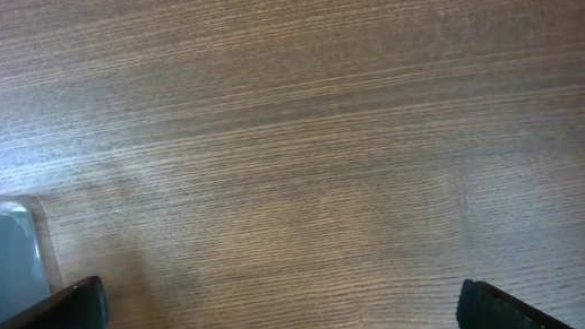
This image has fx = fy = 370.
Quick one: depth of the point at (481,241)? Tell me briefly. Estimated at 24 centimetres.
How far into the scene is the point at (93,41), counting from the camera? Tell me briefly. Roughly 26 centimetres.
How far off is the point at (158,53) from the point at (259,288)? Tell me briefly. Just about 18 centimetres.
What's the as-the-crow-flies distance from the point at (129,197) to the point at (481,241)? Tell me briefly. Just about 24 centimetres.
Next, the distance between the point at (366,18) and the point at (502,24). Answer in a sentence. They're about 9 centimetres apart.
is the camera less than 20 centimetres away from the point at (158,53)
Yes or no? No.
